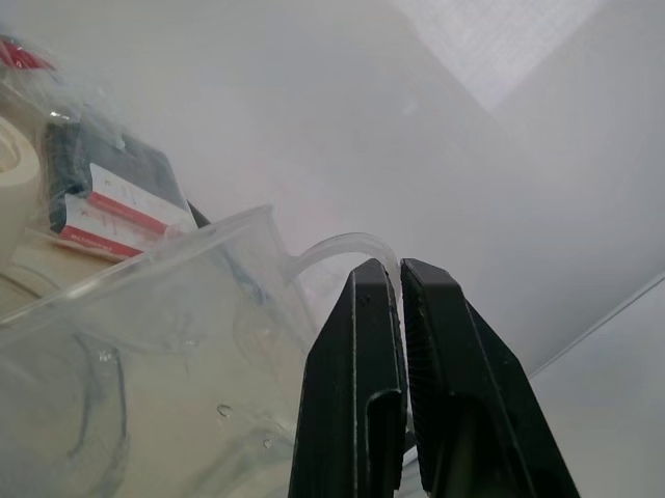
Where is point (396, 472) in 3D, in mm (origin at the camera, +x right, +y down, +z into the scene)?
(11, 38, 70)

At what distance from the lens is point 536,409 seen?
61 millimetres

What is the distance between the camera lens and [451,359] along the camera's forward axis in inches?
2.51

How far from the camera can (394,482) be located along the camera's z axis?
0.07 metres

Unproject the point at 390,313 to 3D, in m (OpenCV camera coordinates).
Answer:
(0.011, 0.011, 0.073)

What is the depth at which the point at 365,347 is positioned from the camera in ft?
0.22

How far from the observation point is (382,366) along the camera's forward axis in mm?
64

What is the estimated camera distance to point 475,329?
2.73 inches

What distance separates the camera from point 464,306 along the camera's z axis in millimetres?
73

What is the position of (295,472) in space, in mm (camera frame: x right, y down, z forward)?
(-5, 31, 57)

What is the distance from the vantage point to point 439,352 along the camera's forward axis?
65 mm

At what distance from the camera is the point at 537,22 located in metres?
0.59
